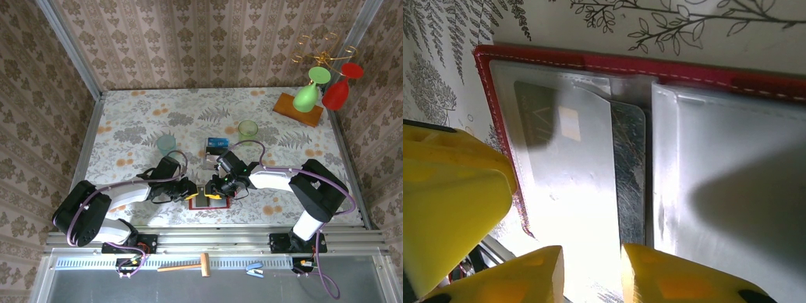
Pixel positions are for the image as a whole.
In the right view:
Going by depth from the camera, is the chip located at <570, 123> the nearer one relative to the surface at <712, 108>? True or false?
false
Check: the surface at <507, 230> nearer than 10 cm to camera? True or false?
false
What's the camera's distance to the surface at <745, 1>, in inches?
2.4 in
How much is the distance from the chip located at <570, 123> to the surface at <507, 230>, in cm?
13.6 cm
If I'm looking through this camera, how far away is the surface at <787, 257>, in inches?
3.0 in
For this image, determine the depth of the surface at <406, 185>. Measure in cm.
8.4 cm
